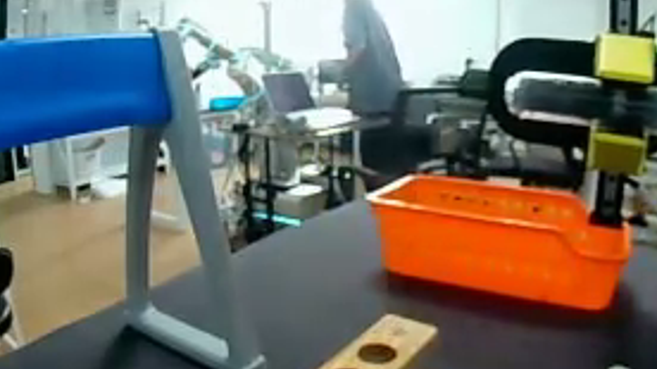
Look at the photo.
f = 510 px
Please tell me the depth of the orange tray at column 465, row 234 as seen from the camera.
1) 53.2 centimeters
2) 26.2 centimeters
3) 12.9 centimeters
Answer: 1
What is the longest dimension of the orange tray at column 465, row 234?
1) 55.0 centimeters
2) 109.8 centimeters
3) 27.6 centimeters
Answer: 3
